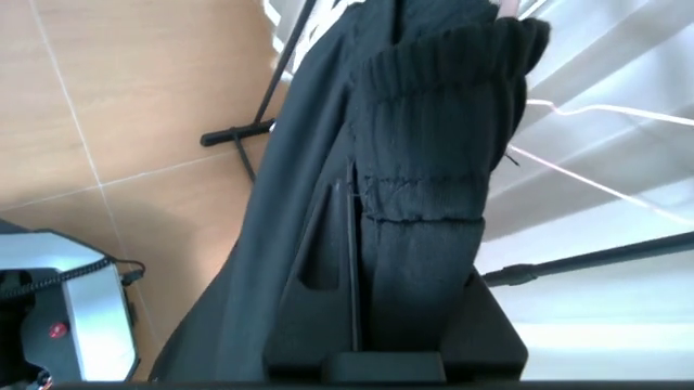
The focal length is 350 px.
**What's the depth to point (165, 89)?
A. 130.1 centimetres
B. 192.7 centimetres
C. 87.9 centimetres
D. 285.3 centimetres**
A. 130.1 centimetres

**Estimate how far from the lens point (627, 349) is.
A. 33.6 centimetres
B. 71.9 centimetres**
B. 71.9 centimetres

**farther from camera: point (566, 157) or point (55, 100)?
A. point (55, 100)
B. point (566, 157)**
A. point (55, 100)

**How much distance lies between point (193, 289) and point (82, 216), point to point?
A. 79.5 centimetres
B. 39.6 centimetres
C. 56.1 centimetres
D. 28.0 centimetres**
B. 39.6 centimetres

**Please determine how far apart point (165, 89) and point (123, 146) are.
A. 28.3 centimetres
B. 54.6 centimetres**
A. 28.3 centimetres

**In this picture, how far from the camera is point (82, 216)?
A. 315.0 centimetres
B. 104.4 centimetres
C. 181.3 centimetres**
B. 104.4 centimetres

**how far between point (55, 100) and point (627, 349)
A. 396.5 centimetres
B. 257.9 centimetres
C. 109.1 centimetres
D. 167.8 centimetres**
D. 167.8 centimetres

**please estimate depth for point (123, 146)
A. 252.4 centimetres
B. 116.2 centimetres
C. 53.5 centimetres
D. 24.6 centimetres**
B. 116.2 centimetres

